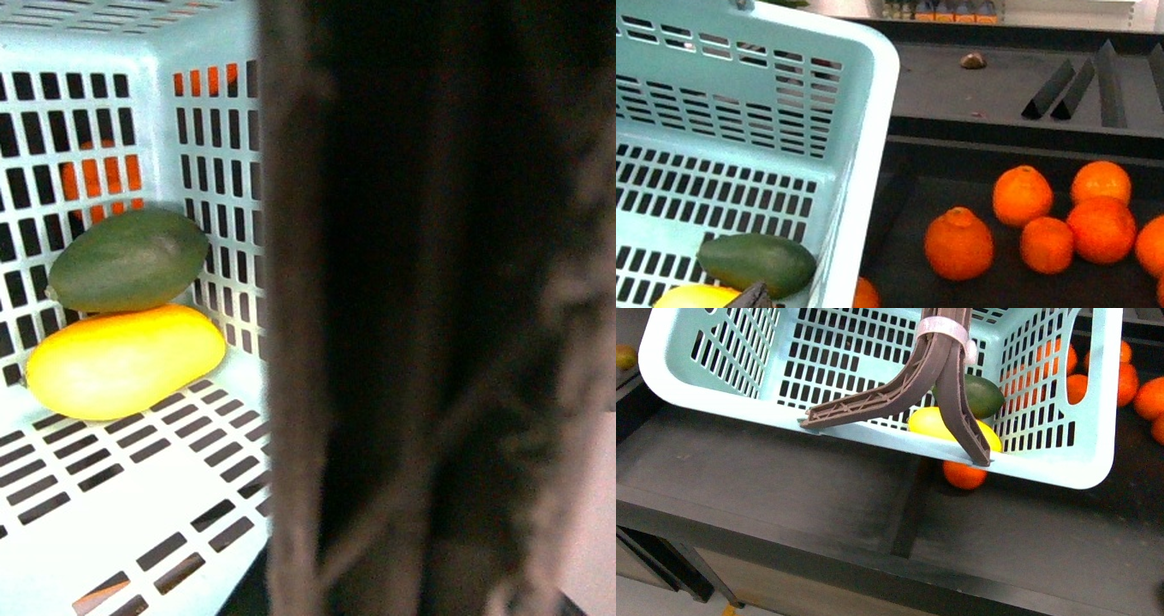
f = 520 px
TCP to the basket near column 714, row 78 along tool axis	363 mm
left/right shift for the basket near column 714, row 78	204 mm to the left
